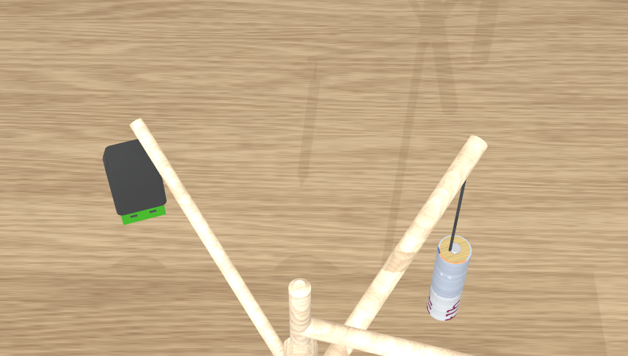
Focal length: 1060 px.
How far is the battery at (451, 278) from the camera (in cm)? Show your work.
True span ≈ 1.7 cm
Endpoints: (433, 274), (464, 281)
Span in the image = sqrt((464 - 433)^2 + (281 - 274)^2) = 32 px
Depth = focal length * true span / span in the image = 1060 * 1.7 / 32 = 56.3 cm
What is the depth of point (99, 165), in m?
1.76
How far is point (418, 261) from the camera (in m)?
1.66
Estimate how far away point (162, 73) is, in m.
1.88
